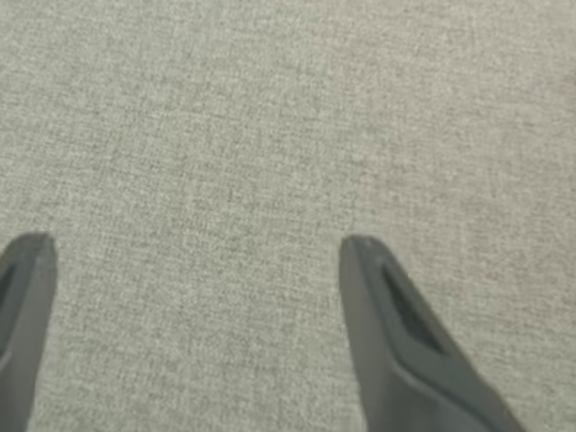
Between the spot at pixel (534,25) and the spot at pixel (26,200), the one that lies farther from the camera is the spot at pixel (534,25).
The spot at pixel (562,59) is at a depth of 26.3 cm.
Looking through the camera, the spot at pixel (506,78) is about 24.9 cm away.
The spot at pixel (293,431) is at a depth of 15.6 cm.
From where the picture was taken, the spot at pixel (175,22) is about 23.8 cm away.
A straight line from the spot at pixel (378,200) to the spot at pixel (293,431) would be 7.2 cm long.
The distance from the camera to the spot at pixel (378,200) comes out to 20.1 cm.
